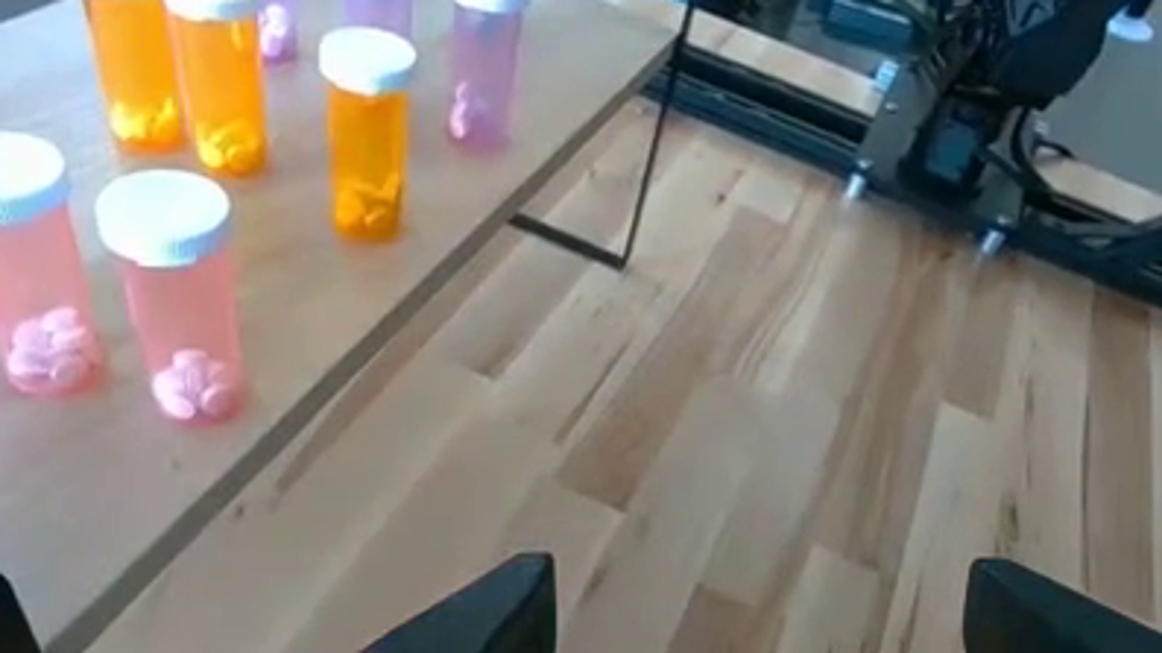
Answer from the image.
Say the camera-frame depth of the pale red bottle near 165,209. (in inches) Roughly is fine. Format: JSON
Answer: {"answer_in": 8}
